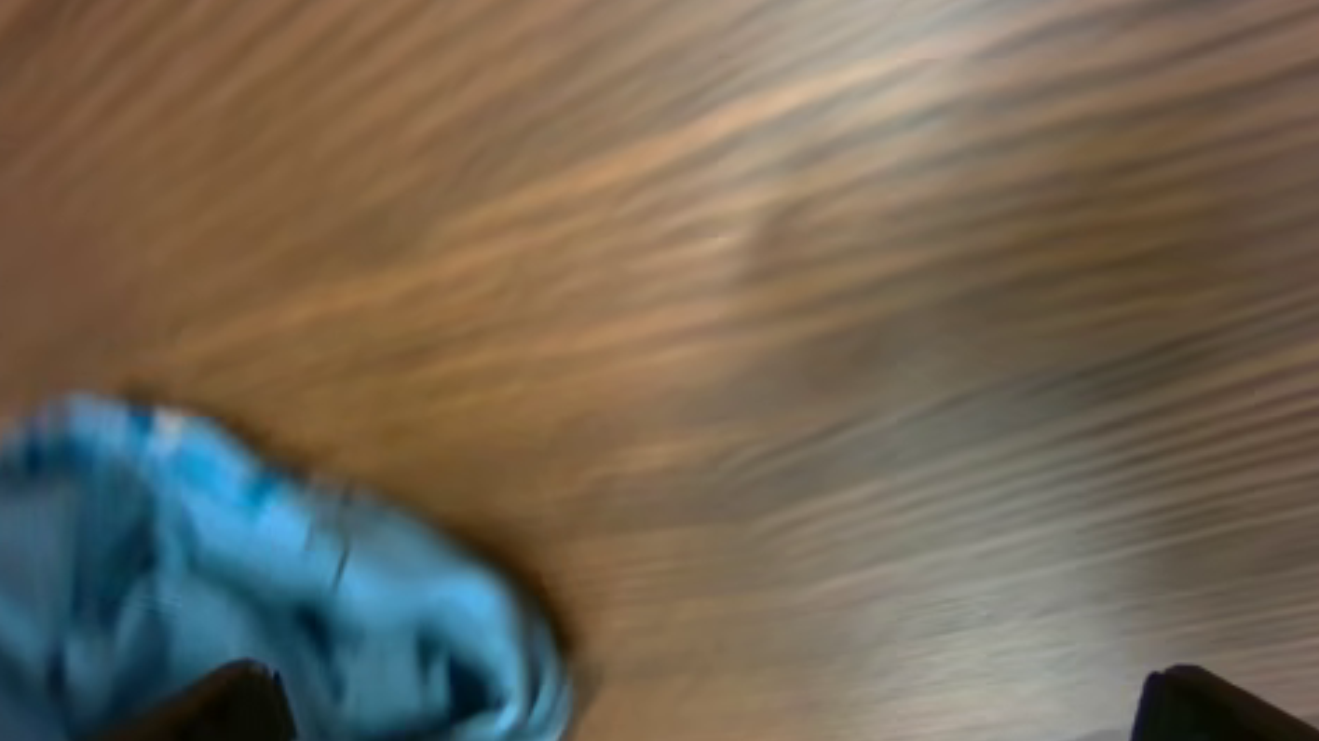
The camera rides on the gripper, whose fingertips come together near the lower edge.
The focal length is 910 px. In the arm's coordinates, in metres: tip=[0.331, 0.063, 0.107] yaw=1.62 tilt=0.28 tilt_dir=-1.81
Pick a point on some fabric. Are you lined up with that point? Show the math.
Fabric: pixel (99, 555)
Spot straight below the gripper: (852, 362)
Offset right in the image ≈ -0.208 m
Offset up in the image ≈ -0.071 m
Image right, in the arm's axes = (cos(yaw), sin(yaw)) = (cos(1.62), sin(1.62)) = (-0.049, 0.999)
Image up, in the arm's axes = (-sin(yaw), cos(yaw)) = (-0.999, -0.049)
Move = offset right × image right + offset up × image up = -0.208 × (-0.049, 0.999) + (-0.071) × (-0.999, -0.049) = (0.081, -0.204) m
New position = tip + move = (0.331, 0.063) + (0.081, -0.204) = (0.412, -0.141) m
Length of the move = √(0.081² + (-0.204)²) = 0.219 m
Lined up (within 0.02 m)? 0.219 ≥ 0.02, so no
